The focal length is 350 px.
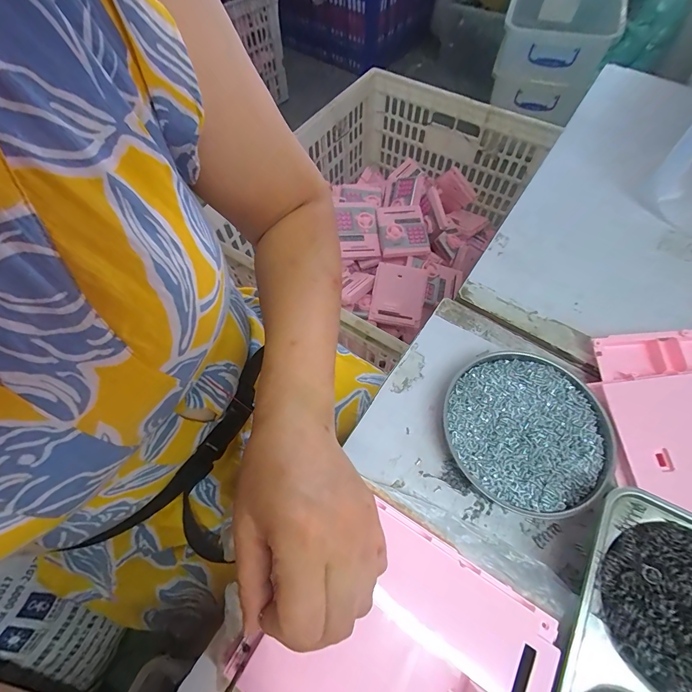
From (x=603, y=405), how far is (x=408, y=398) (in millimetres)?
165

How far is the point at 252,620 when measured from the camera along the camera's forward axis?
19.0 centimetres

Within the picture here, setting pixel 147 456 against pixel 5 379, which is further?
pixel 147 456

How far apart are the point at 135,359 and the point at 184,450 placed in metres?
0.118

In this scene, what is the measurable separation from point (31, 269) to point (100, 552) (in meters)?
0.286

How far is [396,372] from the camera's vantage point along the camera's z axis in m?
0.341

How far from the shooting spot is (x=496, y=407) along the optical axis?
300 millimetres

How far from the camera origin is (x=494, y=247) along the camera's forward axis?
0.400m

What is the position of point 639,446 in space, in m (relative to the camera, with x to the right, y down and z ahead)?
(0.238, 0.082, 0.283)

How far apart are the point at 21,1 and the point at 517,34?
1.444 m

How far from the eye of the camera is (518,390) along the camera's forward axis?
0.307 metres

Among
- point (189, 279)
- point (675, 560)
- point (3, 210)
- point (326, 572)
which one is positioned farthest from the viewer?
point (675, 560)

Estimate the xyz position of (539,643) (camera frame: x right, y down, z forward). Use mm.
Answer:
(113, 173, 203)

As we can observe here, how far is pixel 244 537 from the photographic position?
194mm

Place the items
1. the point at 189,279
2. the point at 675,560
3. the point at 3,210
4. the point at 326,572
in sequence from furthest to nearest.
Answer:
the point at 675,560 > the point at 189,279 > the point at 326,572 > the point at 3,210

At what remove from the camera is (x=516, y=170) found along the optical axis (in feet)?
3.422

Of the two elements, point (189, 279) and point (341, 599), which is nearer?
point (341, 599)

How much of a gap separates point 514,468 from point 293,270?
0.244 metres

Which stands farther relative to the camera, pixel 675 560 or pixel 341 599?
pixel 675 560

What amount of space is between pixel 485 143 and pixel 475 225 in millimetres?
249

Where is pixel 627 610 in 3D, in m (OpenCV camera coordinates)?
(0.171, 0.161, 0.212)

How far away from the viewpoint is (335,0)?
1642 mm

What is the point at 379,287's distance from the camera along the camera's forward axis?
0.885m
